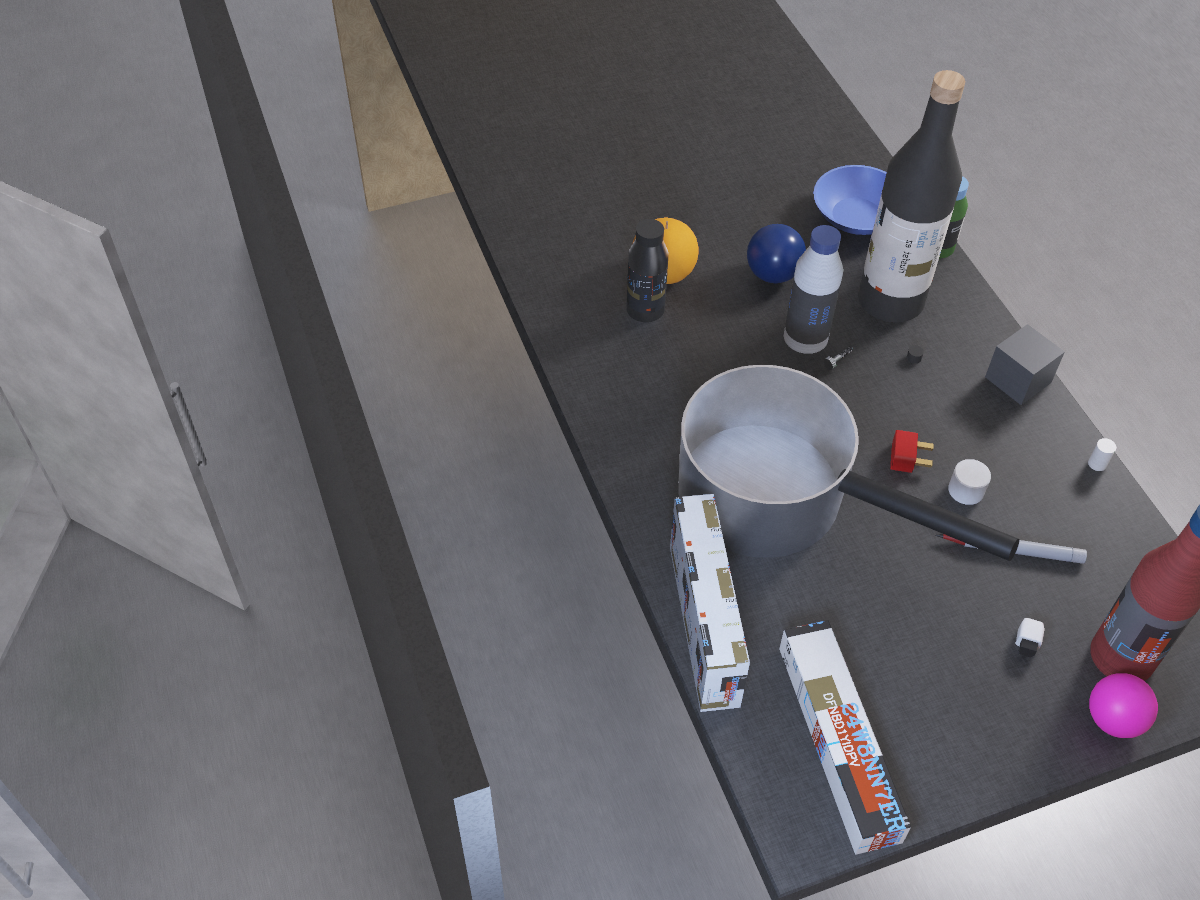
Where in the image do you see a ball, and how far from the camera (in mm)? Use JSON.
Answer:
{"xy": [775, 253], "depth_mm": 1490}

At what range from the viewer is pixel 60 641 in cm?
201.6

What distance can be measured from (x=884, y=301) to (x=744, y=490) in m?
0.295

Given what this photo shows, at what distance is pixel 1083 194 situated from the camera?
2.645 metres

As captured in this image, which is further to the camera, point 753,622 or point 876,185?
point 876,185

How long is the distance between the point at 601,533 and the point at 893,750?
39.22 inches

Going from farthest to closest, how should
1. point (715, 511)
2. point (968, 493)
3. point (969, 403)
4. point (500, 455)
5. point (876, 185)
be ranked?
point (500, 455) → point (876, 185) → point (969, 403) → point (968, 493) → point (715, 511)

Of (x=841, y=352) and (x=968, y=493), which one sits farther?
(x=841, y=352)

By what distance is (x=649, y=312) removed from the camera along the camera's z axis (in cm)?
148.9

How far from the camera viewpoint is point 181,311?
2426 mm

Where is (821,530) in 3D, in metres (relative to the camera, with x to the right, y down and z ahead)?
(0.217, 0.079, 1.313)

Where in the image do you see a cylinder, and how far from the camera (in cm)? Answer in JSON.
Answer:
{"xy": [969, 481], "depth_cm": 133.6}

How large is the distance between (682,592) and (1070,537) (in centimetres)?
40.0

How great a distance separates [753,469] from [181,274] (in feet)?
4.879

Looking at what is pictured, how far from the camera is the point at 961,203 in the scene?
4.956 feet

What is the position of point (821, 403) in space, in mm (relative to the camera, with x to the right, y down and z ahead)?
(222, -47, 1343)

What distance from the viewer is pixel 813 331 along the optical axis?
1447 millimetres

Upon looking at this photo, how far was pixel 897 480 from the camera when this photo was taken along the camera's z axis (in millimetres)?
1373

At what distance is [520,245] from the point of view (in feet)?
5.160
